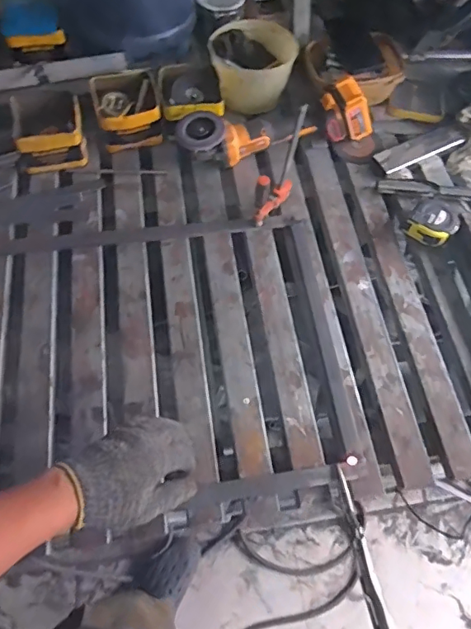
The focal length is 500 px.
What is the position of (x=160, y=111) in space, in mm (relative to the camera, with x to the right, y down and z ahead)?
(-138, -375, 883)

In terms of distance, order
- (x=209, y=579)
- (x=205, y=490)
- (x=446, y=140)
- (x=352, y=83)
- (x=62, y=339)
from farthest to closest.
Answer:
(x=209, y=579)
(x=446, y=140)
(x=352, y=83)
(x=62, y=339)
(x=205, y=490)

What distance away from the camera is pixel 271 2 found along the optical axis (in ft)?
3.515

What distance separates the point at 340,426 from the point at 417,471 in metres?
0.126

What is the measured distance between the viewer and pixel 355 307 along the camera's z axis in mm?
832

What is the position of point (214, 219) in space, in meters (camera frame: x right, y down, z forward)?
(-0.037, -0.173, 0.886)

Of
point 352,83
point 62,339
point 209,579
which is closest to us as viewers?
point 62,339

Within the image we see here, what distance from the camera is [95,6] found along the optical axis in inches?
35.88

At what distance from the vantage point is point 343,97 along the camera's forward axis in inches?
34.58

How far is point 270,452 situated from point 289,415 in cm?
6.0

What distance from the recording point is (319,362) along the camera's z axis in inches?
31.13

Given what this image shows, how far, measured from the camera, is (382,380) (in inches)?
31.00

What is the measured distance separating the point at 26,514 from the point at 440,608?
4.359 ft

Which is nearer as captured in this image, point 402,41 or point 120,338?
point 120,338

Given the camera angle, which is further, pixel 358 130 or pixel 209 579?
pixel 209 579

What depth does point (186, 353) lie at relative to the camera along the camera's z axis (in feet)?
2.576

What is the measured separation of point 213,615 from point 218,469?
2.792ft

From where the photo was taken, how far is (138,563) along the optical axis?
1.402 m

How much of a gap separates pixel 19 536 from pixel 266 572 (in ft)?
3.612

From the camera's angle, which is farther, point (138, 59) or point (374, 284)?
point (138, 59)

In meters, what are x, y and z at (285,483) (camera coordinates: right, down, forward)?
(0.070, 0.230, 0.714)

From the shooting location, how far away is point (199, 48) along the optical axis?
1035mm

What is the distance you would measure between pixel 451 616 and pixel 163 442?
48.24 inches
